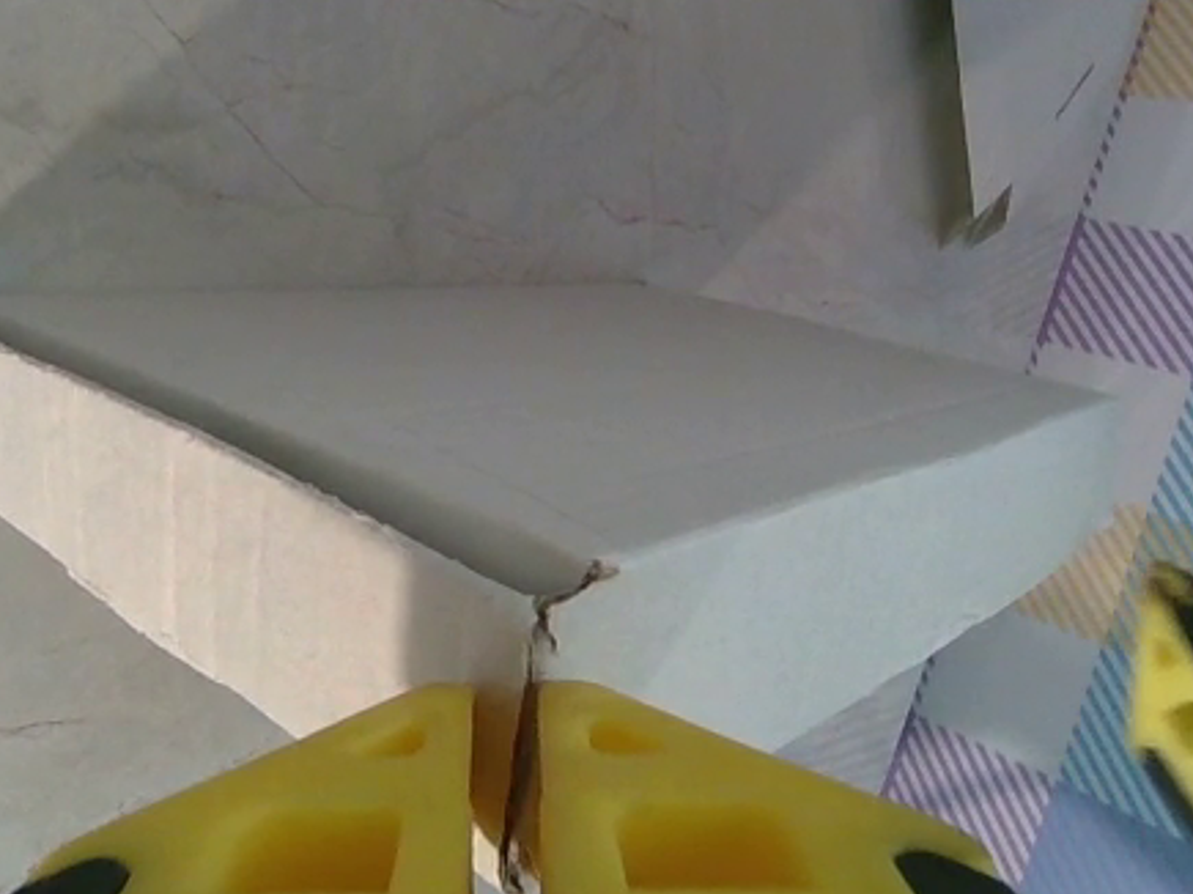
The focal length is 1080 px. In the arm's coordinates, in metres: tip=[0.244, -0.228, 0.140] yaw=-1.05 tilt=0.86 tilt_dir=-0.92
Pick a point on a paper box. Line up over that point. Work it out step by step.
Paper box: pixel (335, 494)
Going straight down, the gripper lands at: (270, 604)
Gap right in the picture: about 0.006 m
Gap up in the picture: about 0.011 m
Picture right, in the arm's axes = (cos(yaw), sin(yaw)) = (cos(-1.05), sin(-1.05)) = (0.498, -0.867)
Picture up, in the arm's axes = (-sin(yaw), cos(yaw)) = (0.867, 0.498)
Move = gap right * picture right + gap up * picture up = 0.006 * (0.498, -0.867) + 0.011 * (0.867, 0.498) = (0.013, 0.000) m
New position = tip + move = (0.244, -0.228) + (0.013, 0.000) = (0.257, -0.228) m
Distance to move = sqrt(0.013^2 + 0.000^2) = 0.013 m
Lined up before the move (within 0.02 m)? 0.013 < 0.02, so yes
